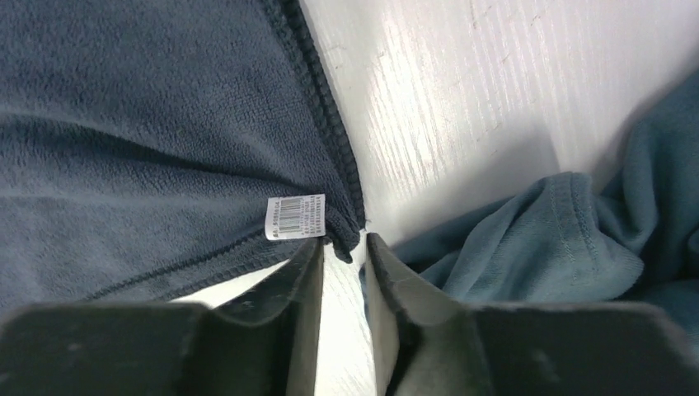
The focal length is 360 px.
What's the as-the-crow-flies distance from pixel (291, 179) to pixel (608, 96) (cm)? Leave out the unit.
13.9
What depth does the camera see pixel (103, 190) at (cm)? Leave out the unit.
14.5
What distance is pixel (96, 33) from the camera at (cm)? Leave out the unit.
12.4
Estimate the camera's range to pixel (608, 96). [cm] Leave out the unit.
14.9
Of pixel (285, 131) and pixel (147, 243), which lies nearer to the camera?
pixel (285, 131)
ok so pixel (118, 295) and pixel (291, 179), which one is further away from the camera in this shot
pixel (118, 295)
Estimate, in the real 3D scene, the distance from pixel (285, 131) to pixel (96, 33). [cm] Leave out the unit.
7.3
